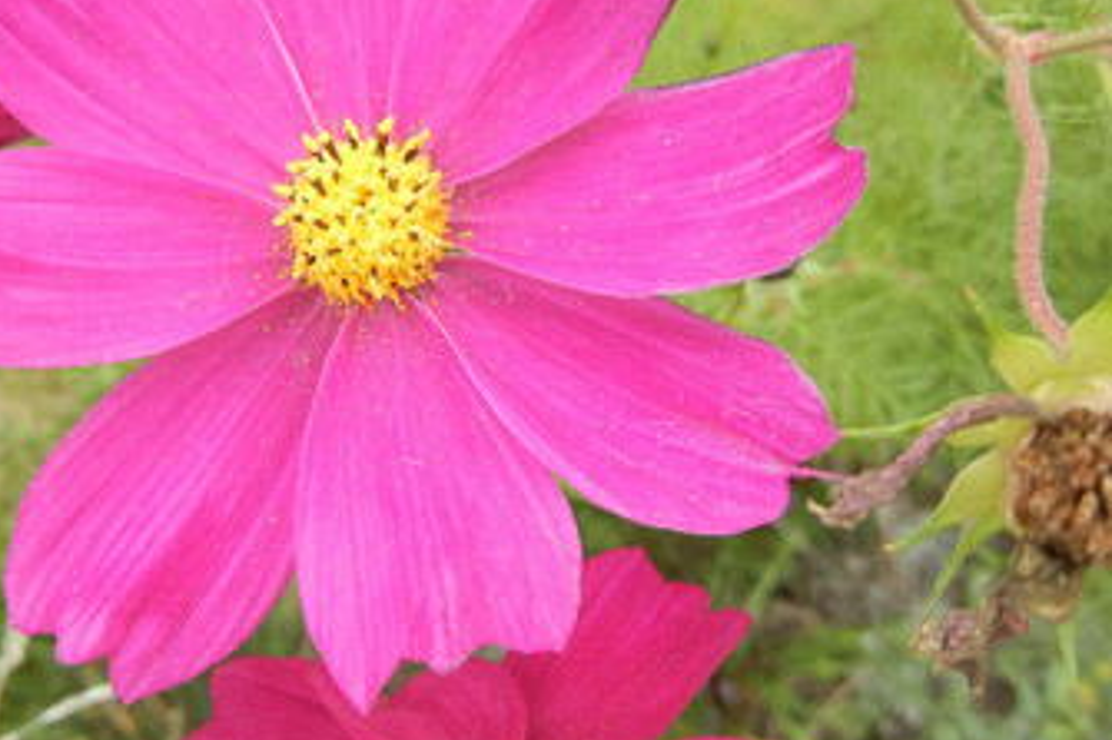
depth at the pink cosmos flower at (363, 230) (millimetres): 188
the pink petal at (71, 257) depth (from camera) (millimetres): 185
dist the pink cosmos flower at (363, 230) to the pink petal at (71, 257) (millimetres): 23
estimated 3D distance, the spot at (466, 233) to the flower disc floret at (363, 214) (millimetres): 9
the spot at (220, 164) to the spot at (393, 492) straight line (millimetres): 32
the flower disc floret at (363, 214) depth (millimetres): 188
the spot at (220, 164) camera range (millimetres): 194
